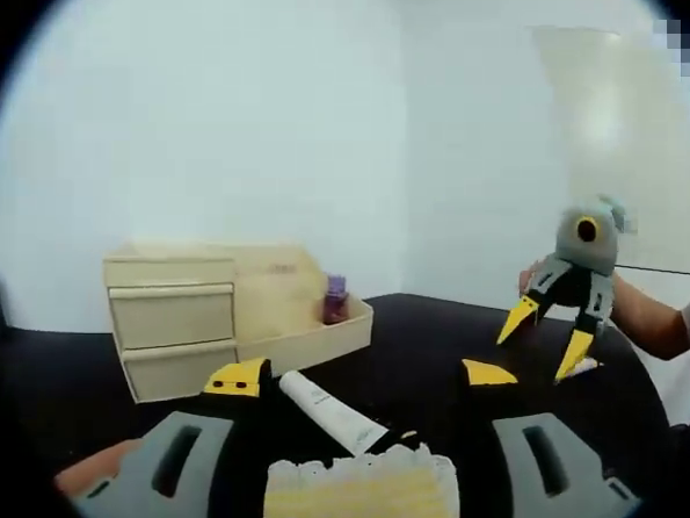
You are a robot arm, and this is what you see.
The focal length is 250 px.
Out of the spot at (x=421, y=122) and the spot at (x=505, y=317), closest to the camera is the spot at (x=505, y=317).
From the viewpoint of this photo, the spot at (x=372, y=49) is 60.2 cm away.
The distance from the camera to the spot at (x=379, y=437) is 17.1 cm.
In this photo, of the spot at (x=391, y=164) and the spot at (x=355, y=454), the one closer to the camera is the spot at (x=355, y=454).
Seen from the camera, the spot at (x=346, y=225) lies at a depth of 61.4 cm.
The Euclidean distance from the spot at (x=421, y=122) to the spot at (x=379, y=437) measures 82.6 cm.
